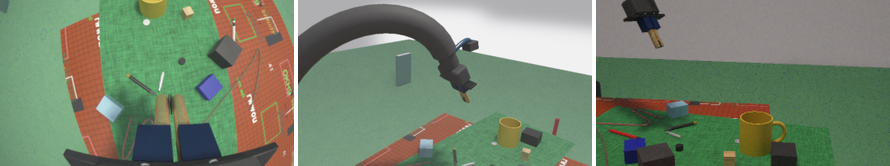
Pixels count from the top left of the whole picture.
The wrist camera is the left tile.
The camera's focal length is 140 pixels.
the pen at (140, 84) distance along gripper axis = 0.209 m
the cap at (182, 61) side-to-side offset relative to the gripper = right: 0.050 m
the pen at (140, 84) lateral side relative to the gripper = left
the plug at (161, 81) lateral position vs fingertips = left: 0.007 m
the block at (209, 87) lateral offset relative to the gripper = right: 0.116 m
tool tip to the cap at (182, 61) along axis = 0.239 m
